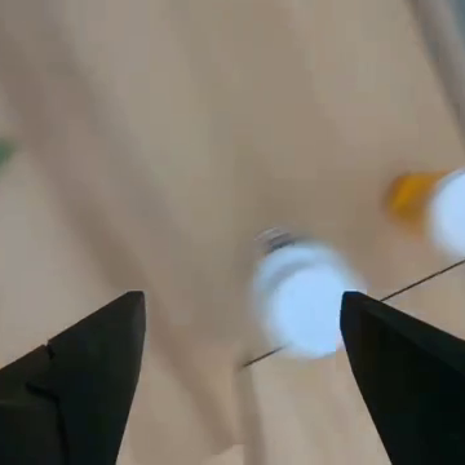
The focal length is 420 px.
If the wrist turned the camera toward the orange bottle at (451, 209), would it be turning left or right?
right
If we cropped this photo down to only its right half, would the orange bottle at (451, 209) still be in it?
yes
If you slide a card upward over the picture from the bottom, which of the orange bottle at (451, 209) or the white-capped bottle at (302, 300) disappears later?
the orange bottle
